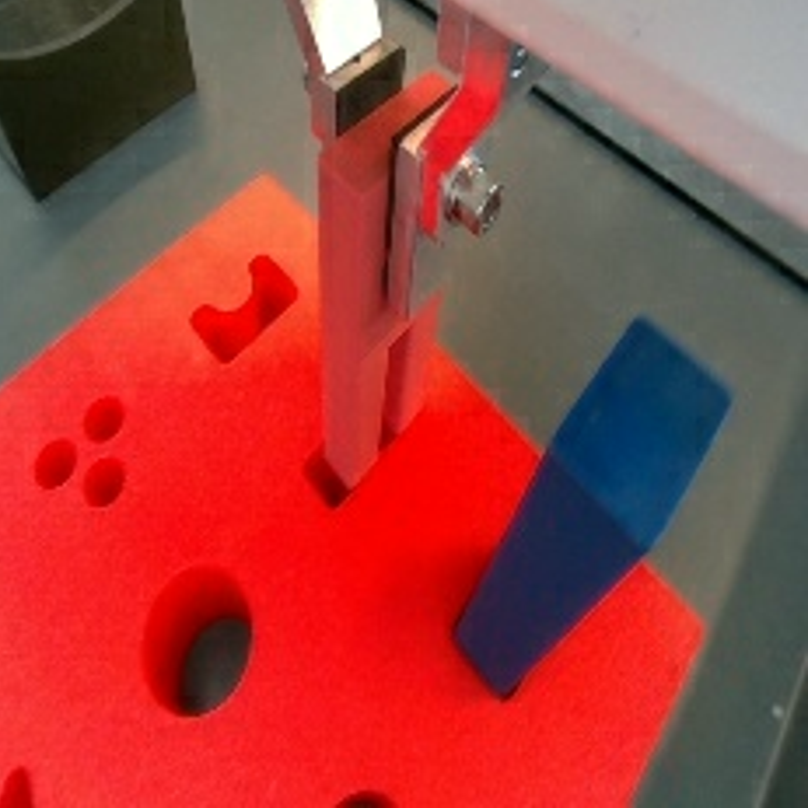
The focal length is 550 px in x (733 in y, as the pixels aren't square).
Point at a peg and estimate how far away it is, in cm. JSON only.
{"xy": [596, 512], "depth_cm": 9.4}
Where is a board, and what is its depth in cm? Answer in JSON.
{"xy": [320, 599], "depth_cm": 18.2}
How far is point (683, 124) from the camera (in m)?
0.06
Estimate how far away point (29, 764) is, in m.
0.16
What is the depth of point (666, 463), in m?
0.09
